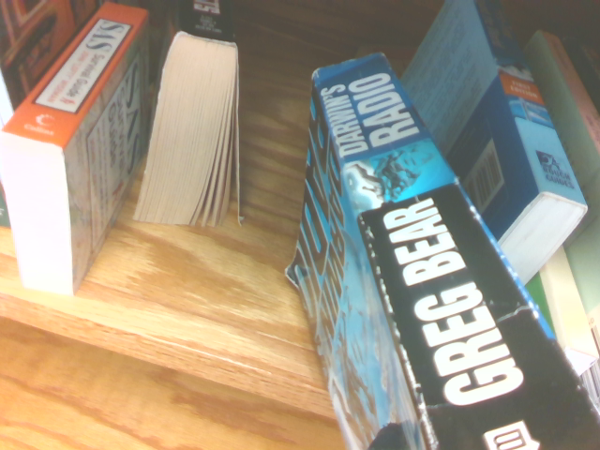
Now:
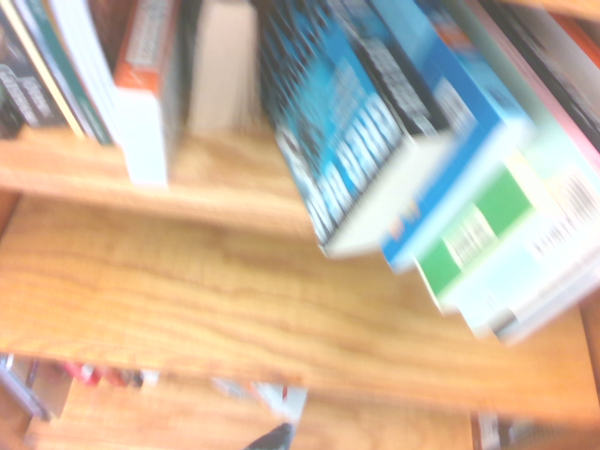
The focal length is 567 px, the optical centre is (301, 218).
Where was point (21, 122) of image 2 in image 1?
out of view
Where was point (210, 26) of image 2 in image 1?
[177, 77]
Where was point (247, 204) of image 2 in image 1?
[192, 342]
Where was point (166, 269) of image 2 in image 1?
[96, 407]
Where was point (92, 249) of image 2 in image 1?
[8, 368]
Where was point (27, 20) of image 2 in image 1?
out of view
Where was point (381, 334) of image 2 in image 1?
out of view
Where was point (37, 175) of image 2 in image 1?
out of view
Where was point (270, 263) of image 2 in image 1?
[231, 415]
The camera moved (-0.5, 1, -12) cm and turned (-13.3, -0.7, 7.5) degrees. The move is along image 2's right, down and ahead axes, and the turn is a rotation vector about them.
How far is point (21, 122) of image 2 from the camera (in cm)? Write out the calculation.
In image 1: out of view, so can't triangulate
Depth ≈ 37.2 cm
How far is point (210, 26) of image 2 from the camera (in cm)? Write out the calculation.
In image 1: (177, 77)
Lens distortion: small
With the camera's turn undone = (177, 77) rotated by (13.3, 0.7, -7.5) degrees = (146, -54)
Parallax in y = -54 − 26 = -80 px
Pixels from centre = -54 − 218 = -272 px
Depth = (focal length × move down − pixels from centre × move ahead) ÷ parallax = (567 × 1 − (-272) × (-12)) ÷ (-80) = (567 − 3264) ÷ (-80) = -2697 ÷ (-80) = 33.7 cm
